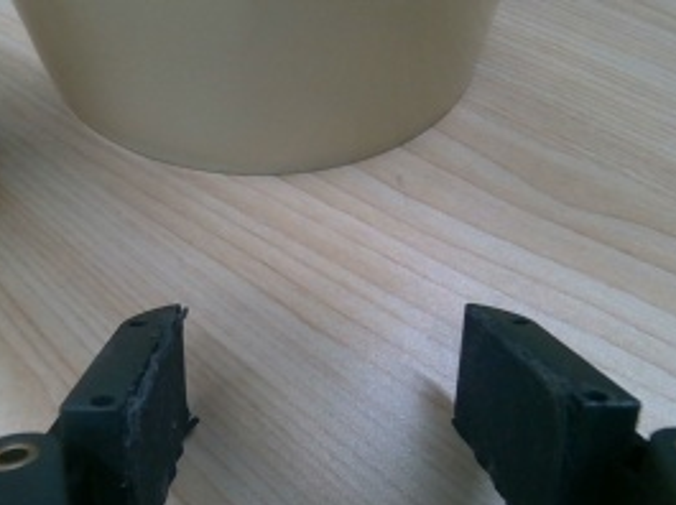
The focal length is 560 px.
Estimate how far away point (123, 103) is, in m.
0.13
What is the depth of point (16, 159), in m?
0.14
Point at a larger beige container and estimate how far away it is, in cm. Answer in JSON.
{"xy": [230, 85], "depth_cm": 12.1}
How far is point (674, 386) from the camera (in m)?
0.11
